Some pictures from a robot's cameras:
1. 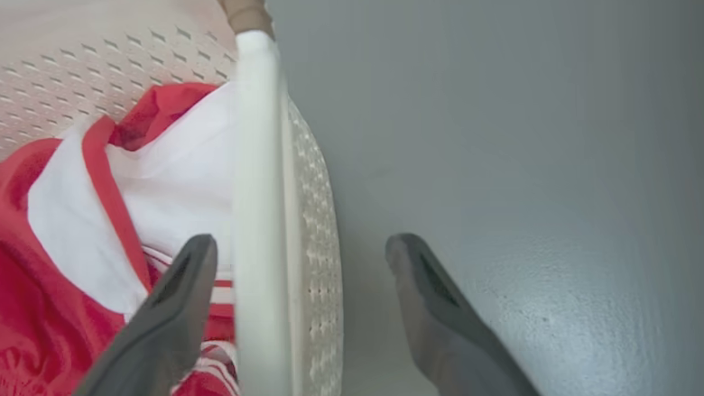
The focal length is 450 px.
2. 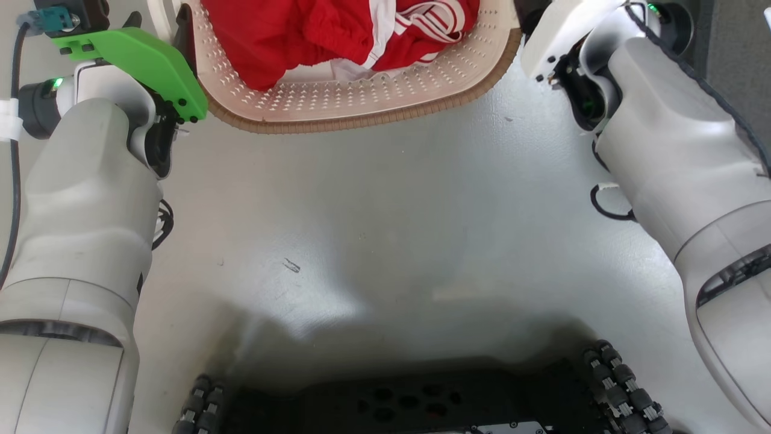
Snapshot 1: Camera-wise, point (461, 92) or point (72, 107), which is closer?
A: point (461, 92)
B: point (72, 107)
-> B
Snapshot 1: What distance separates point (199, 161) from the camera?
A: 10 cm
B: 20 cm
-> B
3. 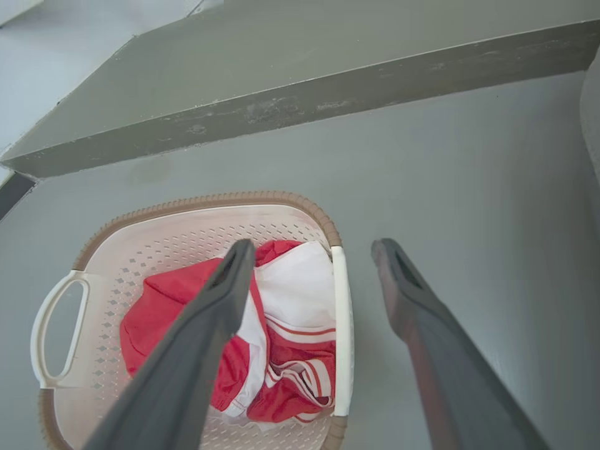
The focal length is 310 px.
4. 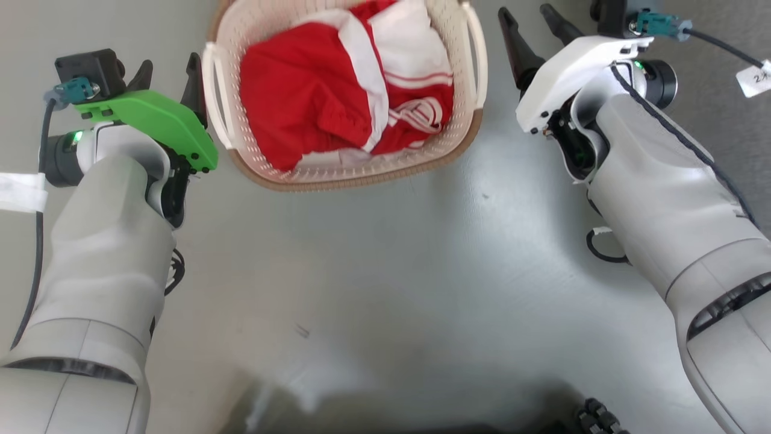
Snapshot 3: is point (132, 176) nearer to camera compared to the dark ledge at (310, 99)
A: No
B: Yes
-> A
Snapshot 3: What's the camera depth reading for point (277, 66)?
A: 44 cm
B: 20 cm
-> A
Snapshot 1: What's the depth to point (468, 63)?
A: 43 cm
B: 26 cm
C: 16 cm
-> B
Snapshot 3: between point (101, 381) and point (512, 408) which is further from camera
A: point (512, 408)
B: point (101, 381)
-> B
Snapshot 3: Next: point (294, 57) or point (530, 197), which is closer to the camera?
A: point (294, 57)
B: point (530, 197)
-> B
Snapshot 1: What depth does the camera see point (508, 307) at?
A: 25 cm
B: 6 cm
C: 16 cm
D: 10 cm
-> A
